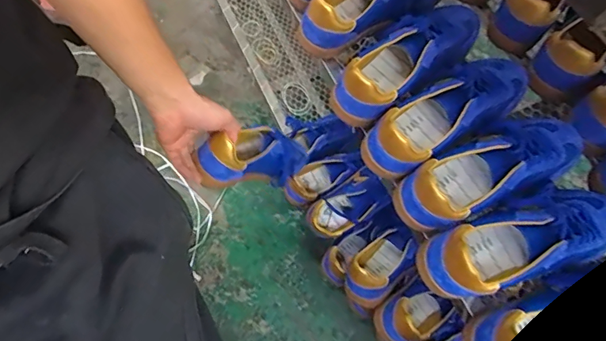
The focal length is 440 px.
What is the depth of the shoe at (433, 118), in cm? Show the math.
Edges: (363, 162), (523, 67)
True span across the line of sight ≈ 23.7 cm
Span in pixels = √((523 - 363)² + (162 - 67)²) = 186 px
Distance from the camera = focal length · true span / span in pixels = 440 · 23.7 / 186 = 56.1 cm
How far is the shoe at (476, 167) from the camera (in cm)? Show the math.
Edges: (396, 213), (575, 128)
True span across the line of sight ≈ 23.6 cm
Span in pixels = √((575 - 396)² + (213 - 128)²) = 198 px
Distance from the camera = focal length · true span / span in pixels = 440 · 23.6 / 198 = 52.4 cm
